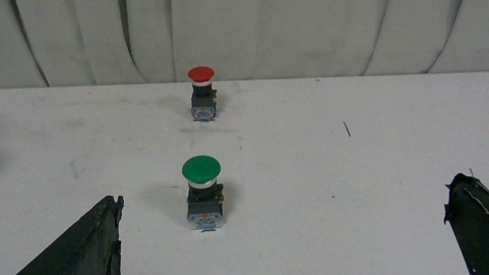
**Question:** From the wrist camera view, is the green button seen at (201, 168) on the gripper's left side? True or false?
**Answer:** True

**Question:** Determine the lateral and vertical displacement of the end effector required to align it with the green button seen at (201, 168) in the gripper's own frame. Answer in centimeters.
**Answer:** left 4.3; down 18.5

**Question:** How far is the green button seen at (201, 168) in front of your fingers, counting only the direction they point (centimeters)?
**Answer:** 24.2

